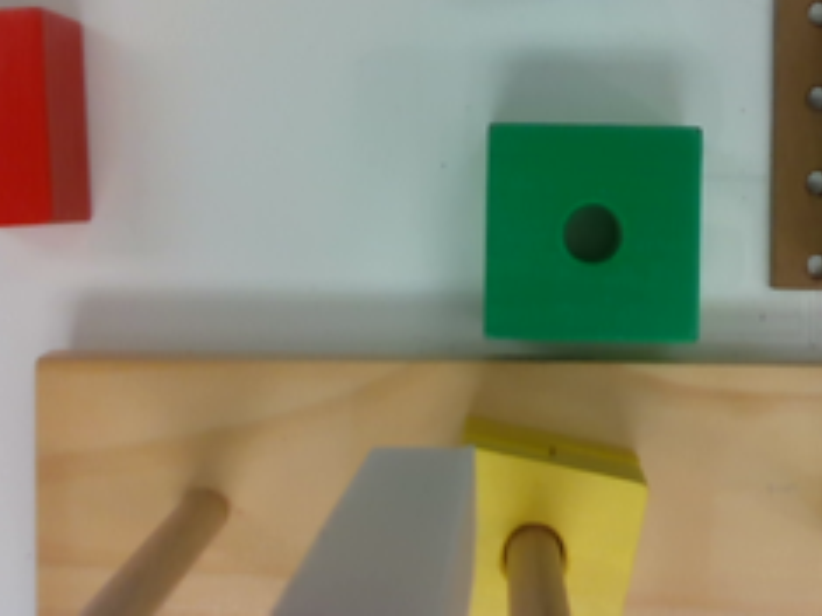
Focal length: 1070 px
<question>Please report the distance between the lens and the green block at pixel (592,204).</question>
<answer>29.9 cm</answer>
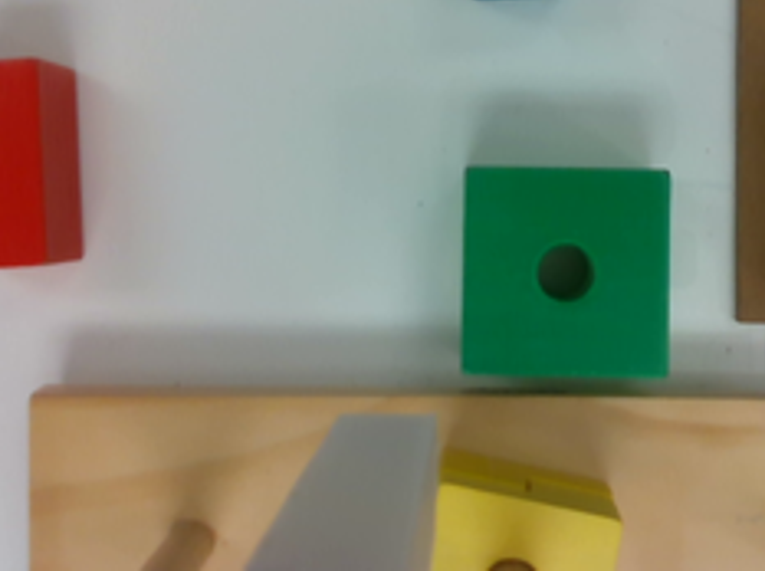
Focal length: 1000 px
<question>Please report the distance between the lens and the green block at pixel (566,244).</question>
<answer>29.1 cm</answer>
